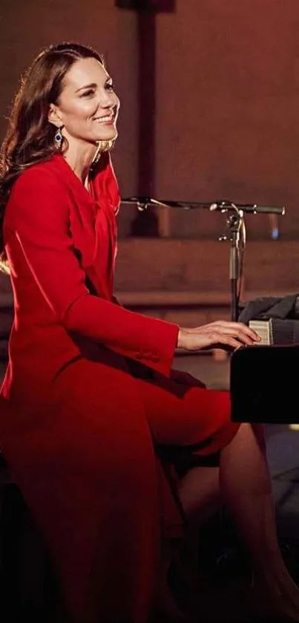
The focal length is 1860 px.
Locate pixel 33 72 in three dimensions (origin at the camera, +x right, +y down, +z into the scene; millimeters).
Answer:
(-242, -500, 3900)

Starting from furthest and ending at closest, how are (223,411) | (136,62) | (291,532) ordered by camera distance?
(136,62) → (291,532) → (223,411)

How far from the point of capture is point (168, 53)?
6684mm

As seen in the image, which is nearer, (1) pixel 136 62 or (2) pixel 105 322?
(2) pixel 105 322

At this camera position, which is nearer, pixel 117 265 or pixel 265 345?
pixel 265 345

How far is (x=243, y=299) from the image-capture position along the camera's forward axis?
22.6 ft

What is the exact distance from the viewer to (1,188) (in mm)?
3838

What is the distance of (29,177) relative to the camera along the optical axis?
3.65 meters

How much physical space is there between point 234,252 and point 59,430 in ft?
5.81

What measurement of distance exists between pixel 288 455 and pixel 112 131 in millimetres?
2780

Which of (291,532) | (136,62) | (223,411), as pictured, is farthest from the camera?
(136,62)

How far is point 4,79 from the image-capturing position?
19.7 ft

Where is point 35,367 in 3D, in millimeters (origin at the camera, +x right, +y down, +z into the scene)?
(-227, 113, 3719)

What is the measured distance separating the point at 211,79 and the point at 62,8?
32.8 inches

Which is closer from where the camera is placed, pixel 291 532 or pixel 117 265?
pixel 291 532

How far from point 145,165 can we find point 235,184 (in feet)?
1.59

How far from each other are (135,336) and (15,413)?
38 cm

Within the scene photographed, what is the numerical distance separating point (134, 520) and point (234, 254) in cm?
184

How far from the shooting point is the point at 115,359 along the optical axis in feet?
12.4

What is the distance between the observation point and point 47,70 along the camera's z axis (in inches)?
154

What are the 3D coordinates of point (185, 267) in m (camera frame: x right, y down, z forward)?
(0.13, -0.16, 6.83)

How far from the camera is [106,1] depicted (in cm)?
639

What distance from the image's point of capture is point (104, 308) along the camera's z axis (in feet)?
11.4
